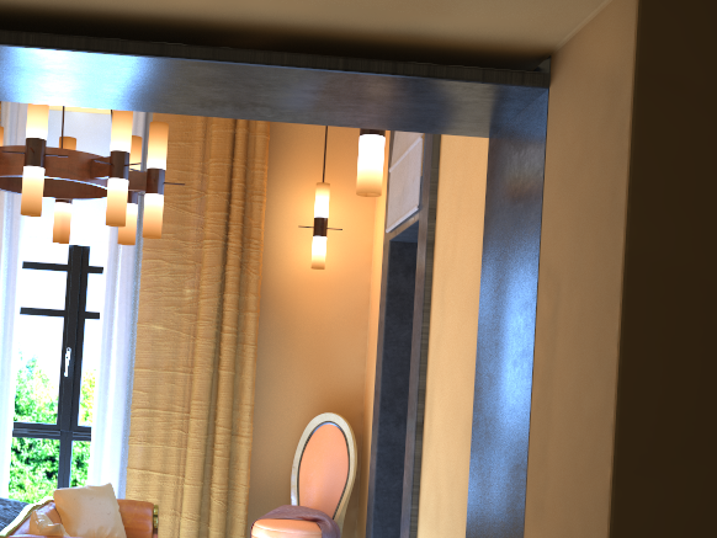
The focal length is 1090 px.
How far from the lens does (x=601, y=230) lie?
238cm

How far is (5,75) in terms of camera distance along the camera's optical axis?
2927 mm

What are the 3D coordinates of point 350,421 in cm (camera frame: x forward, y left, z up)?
(694, 5, -97)

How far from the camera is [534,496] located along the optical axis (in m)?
2.67

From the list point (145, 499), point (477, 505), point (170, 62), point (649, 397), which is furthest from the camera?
point (145, 499)

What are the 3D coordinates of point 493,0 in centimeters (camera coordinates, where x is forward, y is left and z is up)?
(249, -29, 59)

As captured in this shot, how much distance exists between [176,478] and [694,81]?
16.3 feet

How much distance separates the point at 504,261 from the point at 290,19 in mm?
931

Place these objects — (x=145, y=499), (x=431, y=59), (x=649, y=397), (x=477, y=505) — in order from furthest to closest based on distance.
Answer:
(x=145, y=499)
(x=477, y=505)
(x=431, y=59)
(x=649, y=397)

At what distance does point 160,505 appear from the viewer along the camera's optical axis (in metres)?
6.59

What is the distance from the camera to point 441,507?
4.61 meters

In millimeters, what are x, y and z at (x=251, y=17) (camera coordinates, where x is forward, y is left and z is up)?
(2663, 258, 602)

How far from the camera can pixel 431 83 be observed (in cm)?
283

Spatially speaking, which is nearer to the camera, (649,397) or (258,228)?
(649,397)

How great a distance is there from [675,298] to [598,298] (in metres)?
0.17

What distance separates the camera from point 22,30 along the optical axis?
2.82 metres

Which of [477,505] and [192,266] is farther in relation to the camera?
[192,266]

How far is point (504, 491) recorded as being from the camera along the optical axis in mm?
2917

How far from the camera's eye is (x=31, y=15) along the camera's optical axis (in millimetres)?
2704

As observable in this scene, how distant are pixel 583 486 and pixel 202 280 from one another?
4.59 meters

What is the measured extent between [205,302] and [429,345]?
1.99 meters

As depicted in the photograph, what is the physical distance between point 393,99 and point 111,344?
4.14 m

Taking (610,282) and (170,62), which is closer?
(610,282)
